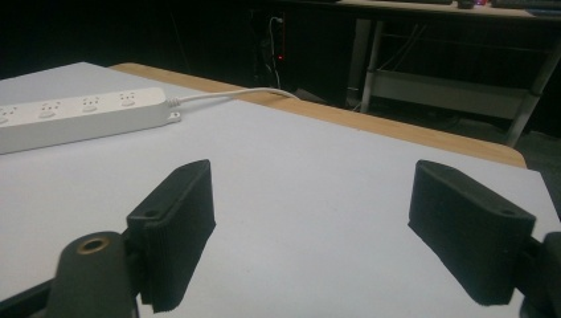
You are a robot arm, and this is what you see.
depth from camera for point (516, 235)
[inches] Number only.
2.5

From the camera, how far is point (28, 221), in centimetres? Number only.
23.1

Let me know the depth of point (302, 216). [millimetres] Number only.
245

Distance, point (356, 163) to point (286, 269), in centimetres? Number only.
15.7

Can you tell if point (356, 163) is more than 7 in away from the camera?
Yes.

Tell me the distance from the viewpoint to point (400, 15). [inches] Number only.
38.4

